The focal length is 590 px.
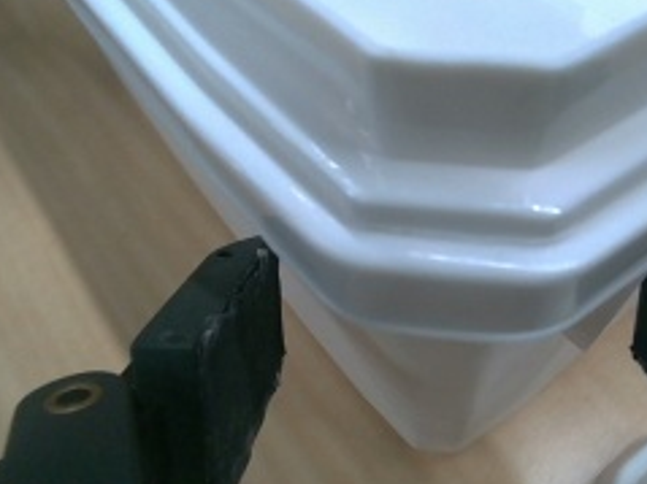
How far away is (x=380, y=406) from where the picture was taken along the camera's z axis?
0.157 meters

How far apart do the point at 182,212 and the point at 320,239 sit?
149 mm

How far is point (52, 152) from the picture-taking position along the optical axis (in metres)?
0.246

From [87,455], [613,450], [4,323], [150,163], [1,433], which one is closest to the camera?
[87,455]

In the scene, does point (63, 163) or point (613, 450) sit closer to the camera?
point (613, 450)

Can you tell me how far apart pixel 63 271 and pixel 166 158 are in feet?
0.179

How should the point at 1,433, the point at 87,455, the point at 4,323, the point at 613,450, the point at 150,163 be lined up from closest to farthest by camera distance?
the point at 87,455, the point at 613,450, the point at 1,433, the point at 4,323, the point at 150,163

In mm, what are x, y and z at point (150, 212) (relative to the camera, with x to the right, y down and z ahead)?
(-61, -11, 220)

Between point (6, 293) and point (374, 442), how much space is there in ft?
0.444

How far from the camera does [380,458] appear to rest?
161 mm

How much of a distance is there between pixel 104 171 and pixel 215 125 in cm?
15.5

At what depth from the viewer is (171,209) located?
0.219 metres

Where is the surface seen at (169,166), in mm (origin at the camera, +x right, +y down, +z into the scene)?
(-57, -29, 231)

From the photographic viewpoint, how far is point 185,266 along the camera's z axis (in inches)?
8.08

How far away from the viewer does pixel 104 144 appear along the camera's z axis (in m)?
0.243

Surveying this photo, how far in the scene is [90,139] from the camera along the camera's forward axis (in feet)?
0.809

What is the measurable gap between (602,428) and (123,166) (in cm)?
19.0

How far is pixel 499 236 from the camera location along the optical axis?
7.3 cm

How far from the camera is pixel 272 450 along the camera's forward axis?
167 millimetres

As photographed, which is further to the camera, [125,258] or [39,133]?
[39,133]

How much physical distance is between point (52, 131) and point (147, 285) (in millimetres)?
91

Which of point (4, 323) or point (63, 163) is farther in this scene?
point (63, 163)

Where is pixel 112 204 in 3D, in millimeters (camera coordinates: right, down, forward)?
(-76, -14, 226)
